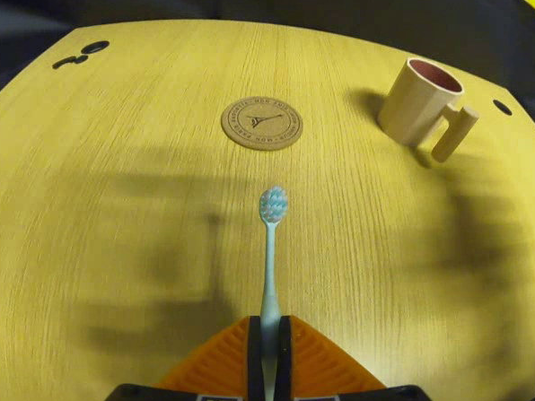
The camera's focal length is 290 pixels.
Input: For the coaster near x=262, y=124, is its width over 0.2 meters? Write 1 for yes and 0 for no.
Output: 0
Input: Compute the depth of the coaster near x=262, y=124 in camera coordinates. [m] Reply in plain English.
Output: In this image, the depth of the coaster near x=262, y=124 is roughly 0.301 meters.
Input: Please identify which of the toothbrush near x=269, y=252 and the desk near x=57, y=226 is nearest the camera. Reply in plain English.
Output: Checking the toothbrush near x=269, y=252 against the desk near x=57, y=226, the one with less depth is the toothbrush.
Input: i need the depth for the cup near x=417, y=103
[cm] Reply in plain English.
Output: The z-distance from the camera to the cup near x=417, y=103 is 27.7 centimeters.
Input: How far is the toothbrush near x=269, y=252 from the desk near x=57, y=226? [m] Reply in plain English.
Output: The estimated distance from the desk near x=57, y=226 to the toothbrush near x=269, y=252 is 0.188 meters.
